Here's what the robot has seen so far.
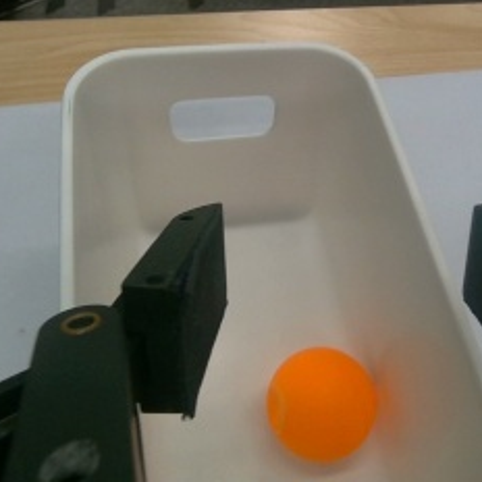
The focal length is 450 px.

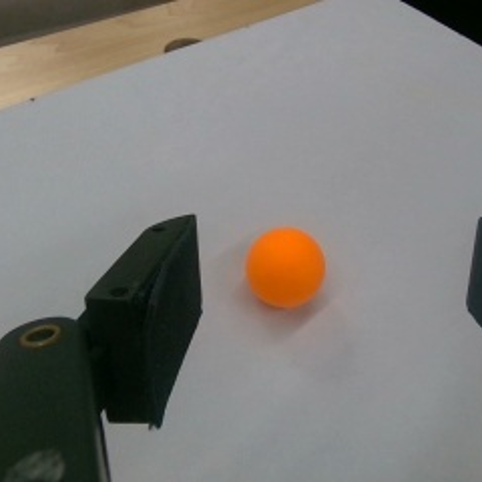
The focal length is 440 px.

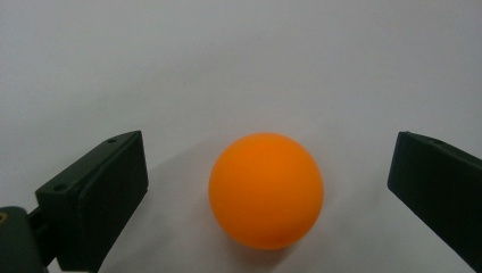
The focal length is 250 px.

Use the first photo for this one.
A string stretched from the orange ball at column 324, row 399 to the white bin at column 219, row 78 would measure 5 inches.
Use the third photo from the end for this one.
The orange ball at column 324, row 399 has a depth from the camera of 7 inches.
